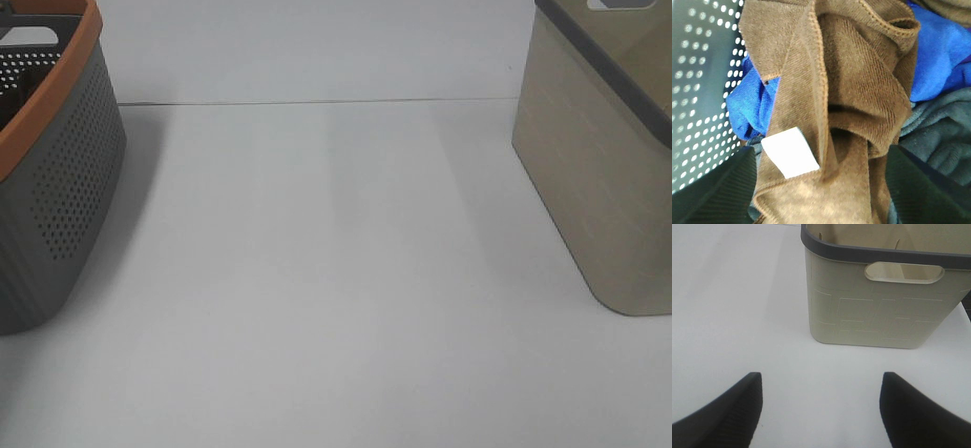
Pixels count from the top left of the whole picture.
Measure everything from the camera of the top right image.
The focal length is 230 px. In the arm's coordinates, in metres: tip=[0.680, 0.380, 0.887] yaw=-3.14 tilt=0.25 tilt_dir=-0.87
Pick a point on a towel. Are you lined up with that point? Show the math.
Towel: pixel (849, 89)
Spot straight below the gripper: (820, 162)
Error right in the image ≈ 0.013 m
Error up in the image ≈ 0.035 m
Image right, in the arm's axes = (cos(yaw), sin(yaw)) = (cos(-3.14), sin(-3.14)) = (-1.000, -0.002)
Image up, in the arm's axes = (-sin(yaw), cos(yaw)) = (0.002, -1.000)
Move = error right × image right + error up × image up = 0.013 × (-1.000, -0.002) + 0.035 × (0.002, -1.000) = (-0.013, -0.035) m
Goal = tip + move = (0.680, 0.380) + (-0.013, -0.035) = (0.667, 0.345) m
Distance to move = √((-0.013)² + (-0.035)²) = 0.037 m
Lined up (within 0.02 m)? 0.037 ≥ 0.02, so no
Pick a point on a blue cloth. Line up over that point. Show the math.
Blue cloth: pixel (938, 51)
Spot straight below the gripper: (820, 162)
Error right in the image ≈ 0.080 m
Error up in the image ≈ 0.062 m
Image right, in the arm's axes = (cos(yaw), sin(yaw)) = (cos(-3.14), sin(-3.14)) = (-1.000, -0.002)
Image up, in the arm's axes = (-sin(yaw), cos(yaw)) = (0.002, -1.000)
Move = error right × image right + error up × image up = 0.080 × (-1.000, -0.002) + 0.062 × (0.002, -1.000) = (-0.080, -0.062) m
Goal = tip + move = (0.680, 0.380) + (-0.080, -0.062) = (0.600, 0.318) m
Distance to move = √((-0.080)² + (-0.062)²) = 0.101 m
Lined up before the move (within 0.02 m)? 0.101 ≥ 0.02, so no
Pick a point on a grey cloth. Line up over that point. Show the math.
Grey cloth: pixel (940, 140)
Spot straight below the gripper: (820, 162)
Error right in the image ≈ 0.088 m
Error up in the image ≈ -0.010 m (measured in the arm's xy plane; from this camera angle, the point appears above the landing spot)
Image right, in the arm's axes = (cos(yaw), sin(yaw)) = (cos(-3.14), sin(-3.14)) = (-1.000, -0.002)
Image up, in the arm's axes = (-sin(yaw), cos(yaw)) = (0.002, -1.000)
Move = error right × image right + error up × image up = 0.088 × (-1.000, -0.002) + (-0.010) × (0.002, -1.000) = (-0.088, 0.010) m
Goal = tip + move = (0.680, 0.380) + (-0.088, 0.010) = (0.592, 0.390) m
Distance to move = √((-0.088)² + 0.010²) = 0.089 m
Lined up before the move (within 0.02 m)? 0.089 ≥ 0.02, so no
